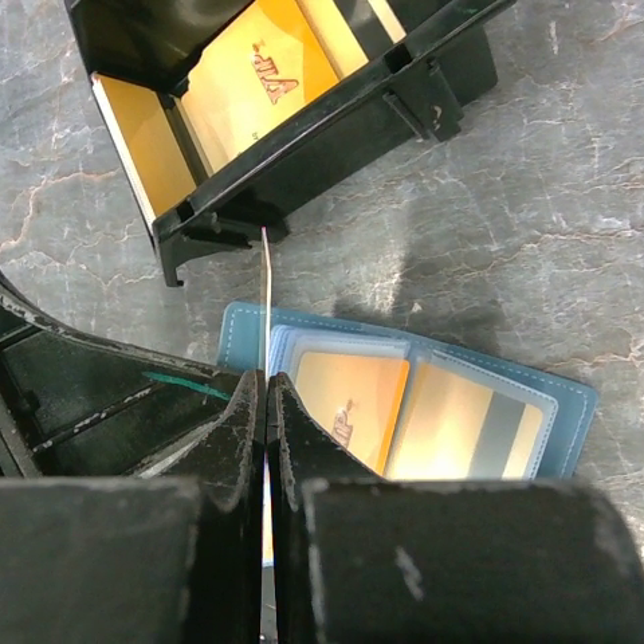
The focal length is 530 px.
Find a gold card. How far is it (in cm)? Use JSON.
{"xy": [462, 430], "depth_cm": 22.3}
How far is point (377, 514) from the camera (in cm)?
3.3
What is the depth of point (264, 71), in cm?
25.3
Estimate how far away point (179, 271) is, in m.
0.298
